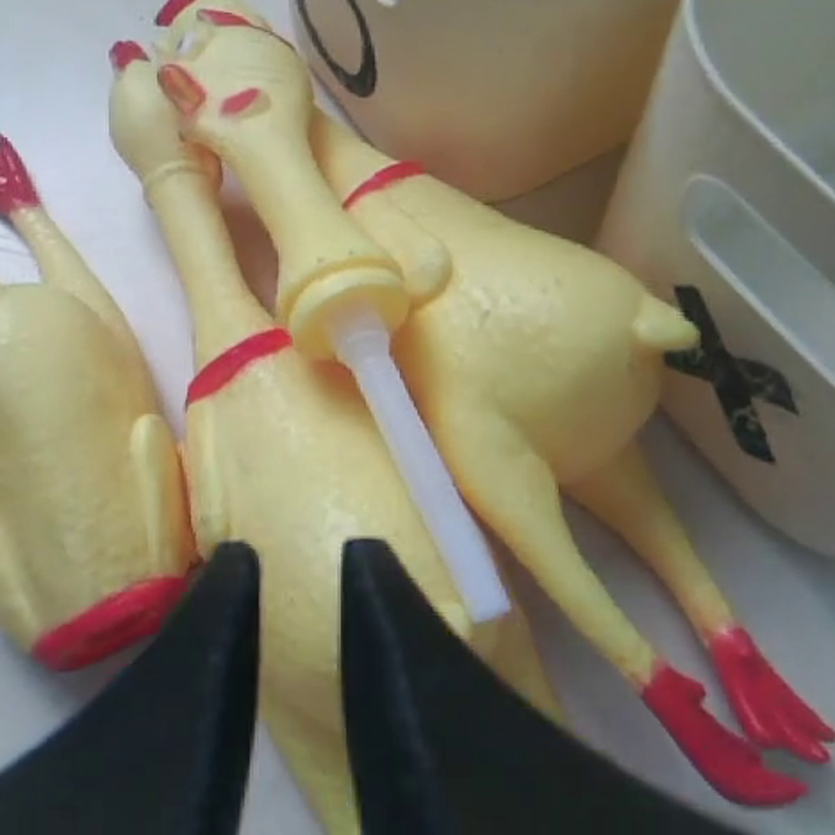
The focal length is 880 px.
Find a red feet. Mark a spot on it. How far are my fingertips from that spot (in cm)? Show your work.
Where the fingertips would meet: at (311, 615), depth: about 12.0 cm
Red feet: at (725, 759), depth: about 24.0 cm
Forward = object depth - fingertip depth = 24.0 - 12.0 = 12.0 cm
Right of the fingertips: about 11.3 cm
Down from the fingertips: about 7.2 cm
Total distance = sqrt(forward^2 + right^2 + down^2) = sqrt(12.0^2 + 11.3^2 + 7.2^2) = 18.0 cm
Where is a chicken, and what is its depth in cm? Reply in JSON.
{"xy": [40, 441], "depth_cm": 26.5}
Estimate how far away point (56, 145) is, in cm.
39.8
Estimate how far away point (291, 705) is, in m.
0.250
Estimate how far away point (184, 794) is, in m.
0.063
